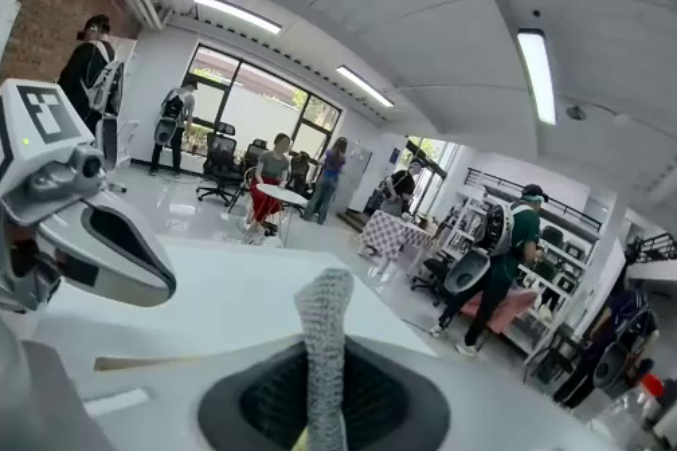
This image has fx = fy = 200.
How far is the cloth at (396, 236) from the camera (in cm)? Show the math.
Real span ≈ 54.8 cm
Opposite edges: (386, 255), (405, 221)
Apparent span = √((405 − 386)² + (255 − 221)²) = 39 px
Depth = focal length × real span ÷ apparent span = 200 × 54.8 ÷ 39 = 281.0 cm
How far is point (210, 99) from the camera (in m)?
3.350
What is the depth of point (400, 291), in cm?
266.1
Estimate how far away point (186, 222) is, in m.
2.113
